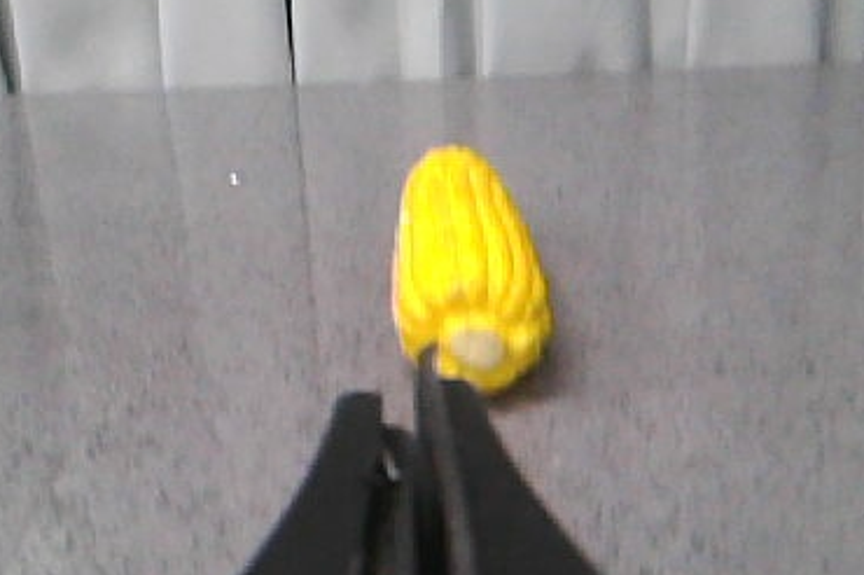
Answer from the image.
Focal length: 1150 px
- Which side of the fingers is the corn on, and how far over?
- 0.021 metres right
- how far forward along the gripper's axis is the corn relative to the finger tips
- Around 0.223 metres
